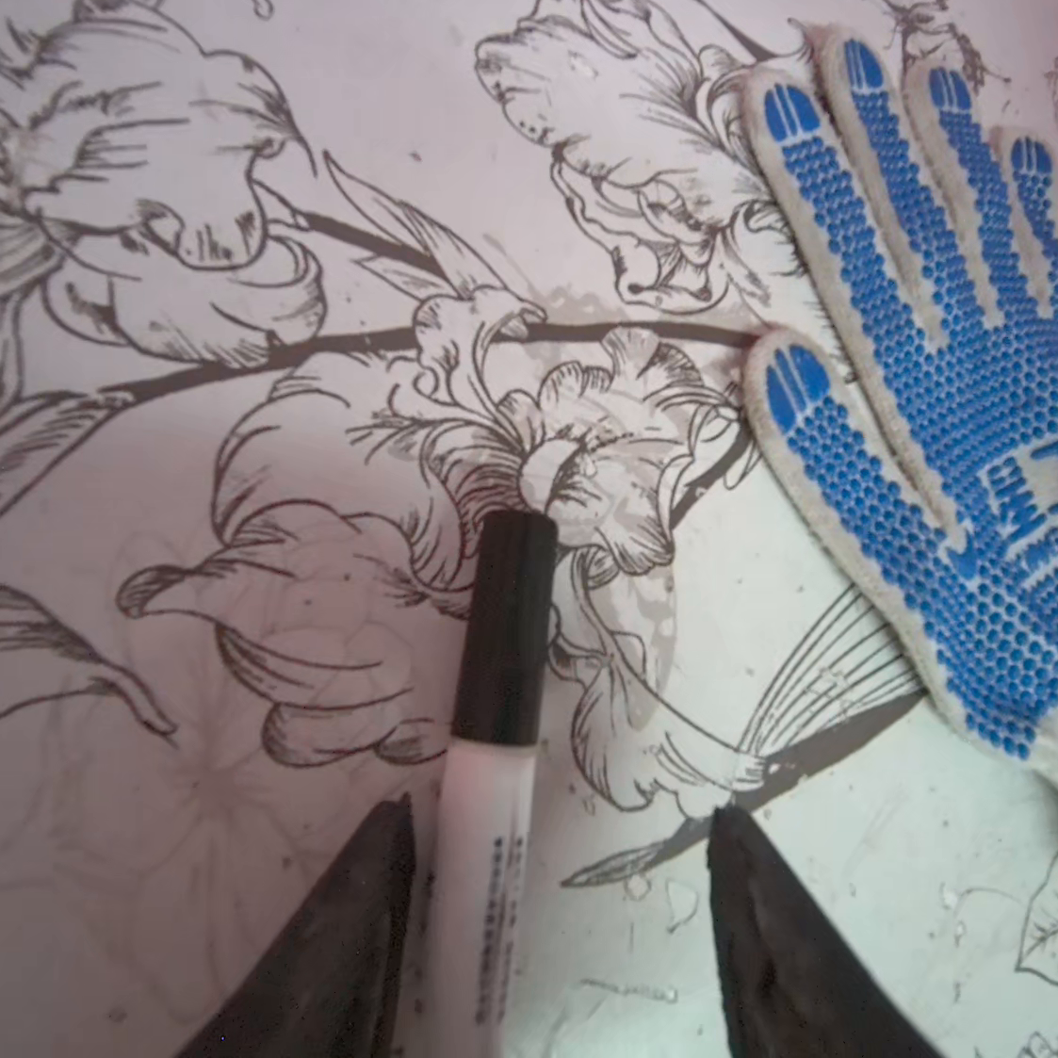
**Starting at the black pen cap seen at (511, 604) in the picture, which horizontal direction leads away from the blue dotted glove, right or left?**
left

**If you stood in front of the camera looking at it, would the blue dotted glove be on your right?**
no

**Which would a tape measure from the camera show a bigger reading for, the blue dotted glove or the black pen cap seen at (511, 604)?**
the blue dotted glove

